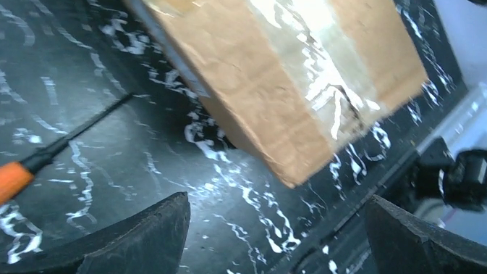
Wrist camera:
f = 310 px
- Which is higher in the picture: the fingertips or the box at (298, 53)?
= the box at (298, 53)
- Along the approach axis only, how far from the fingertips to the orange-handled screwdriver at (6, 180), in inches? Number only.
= 3.0
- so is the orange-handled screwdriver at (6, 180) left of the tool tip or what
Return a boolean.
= true
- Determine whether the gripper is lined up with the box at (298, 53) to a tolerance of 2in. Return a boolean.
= true
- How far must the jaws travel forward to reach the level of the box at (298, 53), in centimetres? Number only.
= 8.8
